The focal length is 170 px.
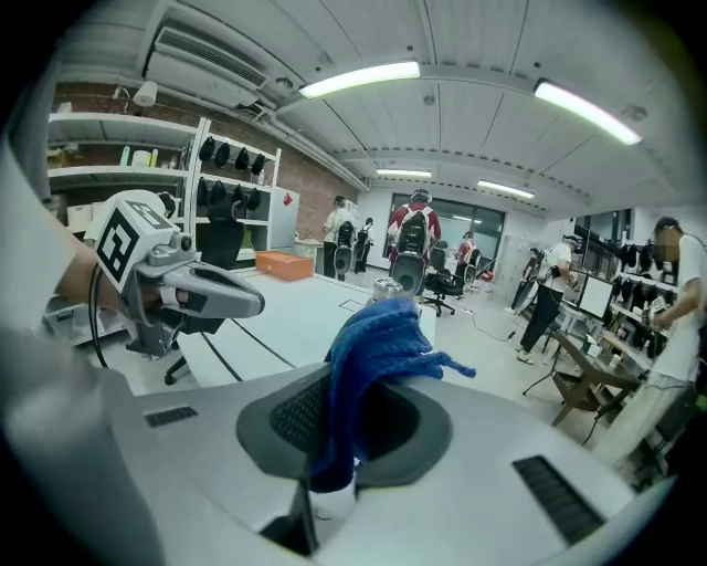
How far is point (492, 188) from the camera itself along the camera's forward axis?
3.257 meters

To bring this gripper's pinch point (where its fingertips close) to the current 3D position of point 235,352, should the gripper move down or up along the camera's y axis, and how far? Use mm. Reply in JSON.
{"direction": "down", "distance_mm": 71}

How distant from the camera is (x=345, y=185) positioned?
181.77 inches

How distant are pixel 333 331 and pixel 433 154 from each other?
12.440 feet

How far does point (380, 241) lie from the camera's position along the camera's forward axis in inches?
207.69

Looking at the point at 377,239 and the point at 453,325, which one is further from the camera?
the point at 377,239

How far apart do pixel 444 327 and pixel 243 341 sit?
2.475m

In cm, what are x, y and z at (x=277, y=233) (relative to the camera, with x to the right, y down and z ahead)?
(-107.1, -68.0, 224.3)

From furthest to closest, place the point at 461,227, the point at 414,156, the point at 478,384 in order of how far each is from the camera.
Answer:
the point at 461,227 > the point at 414,156 > the point at 478,384

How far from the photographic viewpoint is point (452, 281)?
2.613m

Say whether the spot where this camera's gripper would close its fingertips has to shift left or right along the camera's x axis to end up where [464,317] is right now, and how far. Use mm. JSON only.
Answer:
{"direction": "right", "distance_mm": 1920}

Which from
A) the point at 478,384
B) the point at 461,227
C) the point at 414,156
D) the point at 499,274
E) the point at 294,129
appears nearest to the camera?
the point at 478,384

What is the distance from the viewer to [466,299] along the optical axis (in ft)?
11.378

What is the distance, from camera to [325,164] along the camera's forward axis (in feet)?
10.935

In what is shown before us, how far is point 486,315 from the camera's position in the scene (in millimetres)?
2676

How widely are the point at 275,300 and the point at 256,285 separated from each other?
0.142 metres

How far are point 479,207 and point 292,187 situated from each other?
513.0 centimetres

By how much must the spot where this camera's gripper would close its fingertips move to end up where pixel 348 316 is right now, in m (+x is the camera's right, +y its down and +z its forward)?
(-0.003, 0.043, 0.333)

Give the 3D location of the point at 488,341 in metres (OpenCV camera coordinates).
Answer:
(1.897, 0.835, 1.863)

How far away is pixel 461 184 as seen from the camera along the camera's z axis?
12.282 feet

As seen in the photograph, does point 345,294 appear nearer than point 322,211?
Yes

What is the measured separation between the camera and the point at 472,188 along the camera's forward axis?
3746mm

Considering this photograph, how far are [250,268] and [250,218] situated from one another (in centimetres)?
192.1

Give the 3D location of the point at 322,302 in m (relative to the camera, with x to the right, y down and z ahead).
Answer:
(-0.093, 0.066, 0.506)

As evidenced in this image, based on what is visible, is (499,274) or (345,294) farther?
(499,274)

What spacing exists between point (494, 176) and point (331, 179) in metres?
3.931

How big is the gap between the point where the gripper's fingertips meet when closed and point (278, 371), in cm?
18.6
